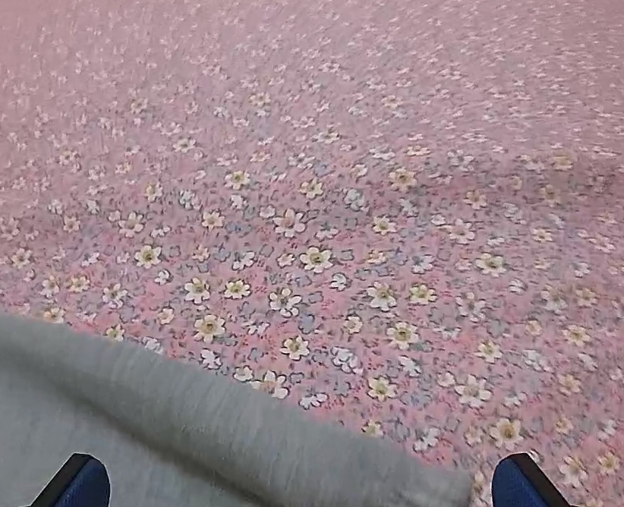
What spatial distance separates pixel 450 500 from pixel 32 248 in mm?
205

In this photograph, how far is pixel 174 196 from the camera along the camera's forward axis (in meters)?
0.203

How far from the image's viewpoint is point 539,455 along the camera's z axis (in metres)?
0.132

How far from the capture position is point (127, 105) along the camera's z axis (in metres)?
0.251

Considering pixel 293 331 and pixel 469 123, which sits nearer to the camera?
pixel 293 331

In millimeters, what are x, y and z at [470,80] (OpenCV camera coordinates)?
(90, -102, 247)

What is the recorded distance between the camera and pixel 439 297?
0.169 m

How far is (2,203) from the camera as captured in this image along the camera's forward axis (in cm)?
21.4

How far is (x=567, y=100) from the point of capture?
24.0 centimetres

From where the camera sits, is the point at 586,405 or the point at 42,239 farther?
the point at 42,239

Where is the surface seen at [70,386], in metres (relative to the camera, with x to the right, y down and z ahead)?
(-0.081, 0.042, 0.137)

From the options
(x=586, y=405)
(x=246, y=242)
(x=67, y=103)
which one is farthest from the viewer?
(x=67, y=103)

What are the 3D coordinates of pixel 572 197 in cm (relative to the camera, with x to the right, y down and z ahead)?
(12.1, -3.0, 19.5)

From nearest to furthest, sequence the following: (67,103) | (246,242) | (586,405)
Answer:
(586,405), (246,242), (67,103)

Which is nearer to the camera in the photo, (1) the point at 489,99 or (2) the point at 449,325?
(2) the point at 449,325

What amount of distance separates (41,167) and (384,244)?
0.189 m

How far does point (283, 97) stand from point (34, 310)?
0.533 feet

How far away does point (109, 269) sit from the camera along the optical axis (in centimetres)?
18.5

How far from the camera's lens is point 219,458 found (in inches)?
4.83

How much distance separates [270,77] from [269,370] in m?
0.171

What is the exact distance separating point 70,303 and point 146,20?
0.837 feet

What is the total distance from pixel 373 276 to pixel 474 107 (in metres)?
0.122

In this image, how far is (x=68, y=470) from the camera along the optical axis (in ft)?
0.286
